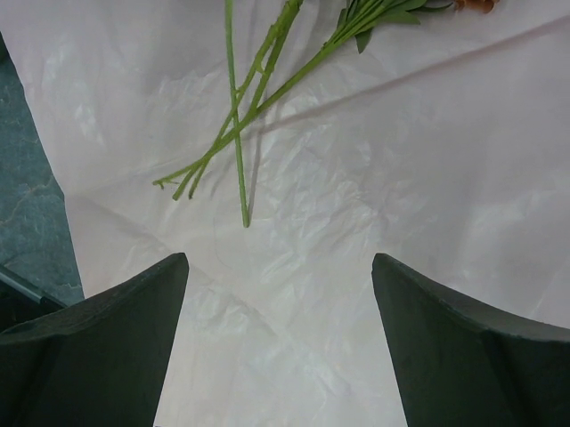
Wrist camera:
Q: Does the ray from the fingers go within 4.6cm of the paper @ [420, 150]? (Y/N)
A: N
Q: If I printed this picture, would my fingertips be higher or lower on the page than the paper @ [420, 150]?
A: lower
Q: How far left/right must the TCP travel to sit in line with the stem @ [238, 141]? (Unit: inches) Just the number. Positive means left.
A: 1.5
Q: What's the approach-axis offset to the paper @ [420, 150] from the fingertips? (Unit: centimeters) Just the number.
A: 12.3
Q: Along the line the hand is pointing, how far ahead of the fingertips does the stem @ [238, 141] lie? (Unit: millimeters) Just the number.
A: 184
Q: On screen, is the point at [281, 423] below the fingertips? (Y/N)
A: Y
